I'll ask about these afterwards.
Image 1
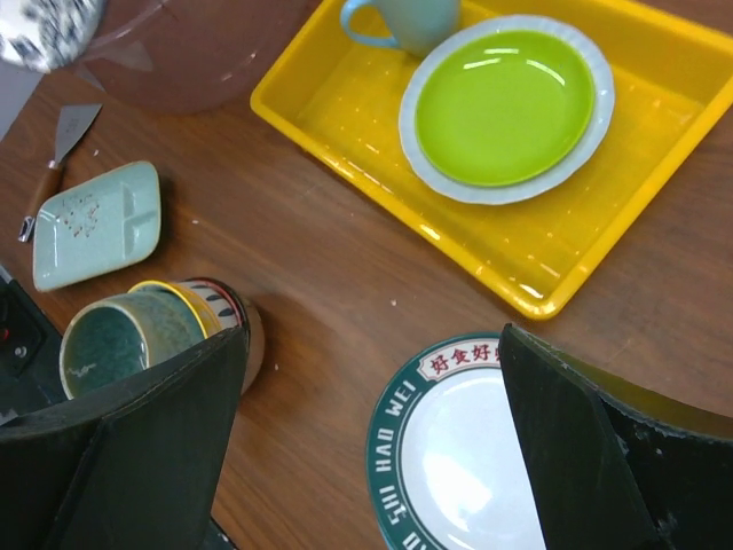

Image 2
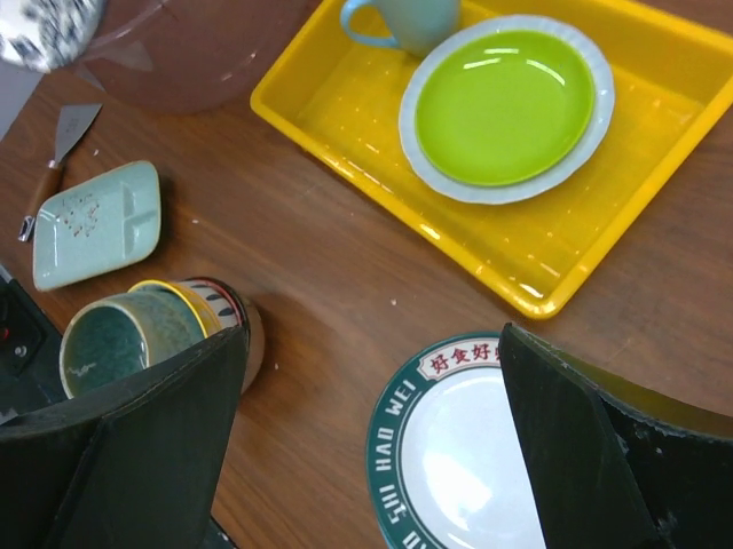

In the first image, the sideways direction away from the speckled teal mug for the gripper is right.
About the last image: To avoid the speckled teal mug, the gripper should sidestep right.
